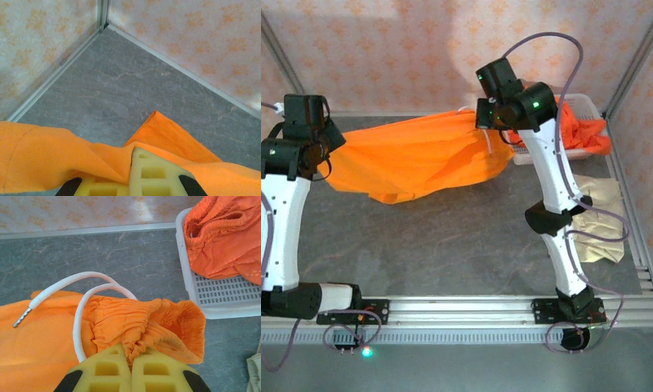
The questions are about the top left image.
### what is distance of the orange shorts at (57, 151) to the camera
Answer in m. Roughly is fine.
0.07 m

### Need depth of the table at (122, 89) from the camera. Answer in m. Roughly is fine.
0.51 m

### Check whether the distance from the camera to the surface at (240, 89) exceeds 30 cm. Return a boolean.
true

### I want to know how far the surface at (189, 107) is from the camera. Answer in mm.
533 mm

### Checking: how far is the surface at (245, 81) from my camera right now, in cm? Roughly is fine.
53 cm

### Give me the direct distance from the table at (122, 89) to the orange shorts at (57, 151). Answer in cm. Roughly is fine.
44 cm

